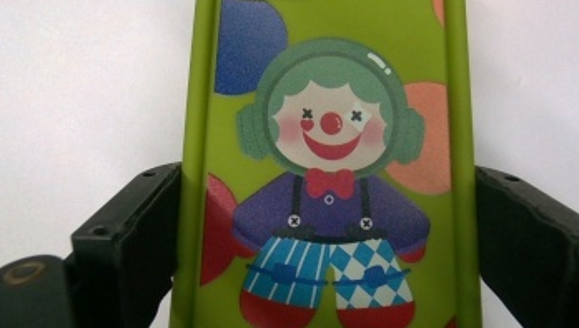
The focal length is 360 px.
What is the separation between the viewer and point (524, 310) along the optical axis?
0.068 meters

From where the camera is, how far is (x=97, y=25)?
5.80 inches

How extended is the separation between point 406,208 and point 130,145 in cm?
10.5

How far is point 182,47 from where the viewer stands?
146mm

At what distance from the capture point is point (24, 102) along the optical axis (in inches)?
5.51

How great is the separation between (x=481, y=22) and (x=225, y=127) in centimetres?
12.6

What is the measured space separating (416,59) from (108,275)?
0.078 meters

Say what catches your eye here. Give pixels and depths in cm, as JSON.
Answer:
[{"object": "green clown phone case", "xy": [335, 173], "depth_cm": 8.1}]

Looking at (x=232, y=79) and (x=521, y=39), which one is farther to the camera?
(x=521, y=39)

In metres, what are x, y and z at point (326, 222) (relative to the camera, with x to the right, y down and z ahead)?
(0.008, 0.013, 0.079)

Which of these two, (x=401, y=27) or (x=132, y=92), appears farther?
(x=132, y=92)

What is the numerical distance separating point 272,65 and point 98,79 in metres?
0.093

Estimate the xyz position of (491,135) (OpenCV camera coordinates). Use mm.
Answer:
(78, -11, 138)

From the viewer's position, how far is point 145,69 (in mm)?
143

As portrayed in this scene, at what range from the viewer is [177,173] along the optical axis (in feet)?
0.264

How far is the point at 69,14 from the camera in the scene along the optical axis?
0.487ft

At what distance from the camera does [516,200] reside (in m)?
0.069
